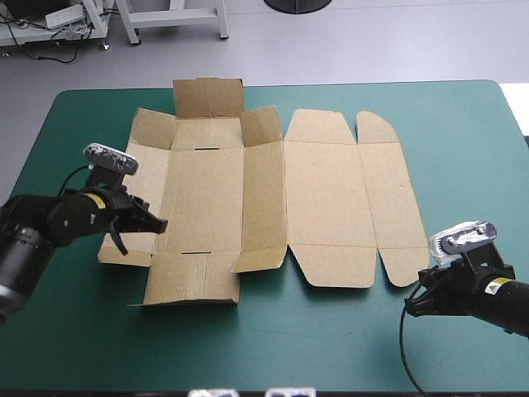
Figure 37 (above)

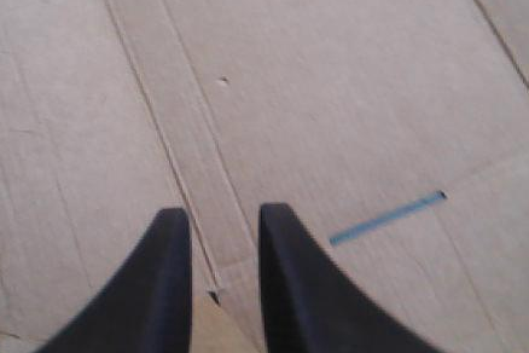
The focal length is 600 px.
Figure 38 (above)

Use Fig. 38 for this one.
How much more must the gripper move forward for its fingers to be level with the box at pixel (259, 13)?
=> 20.8 cm
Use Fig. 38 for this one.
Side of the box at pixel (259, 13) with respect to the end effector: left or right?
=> right
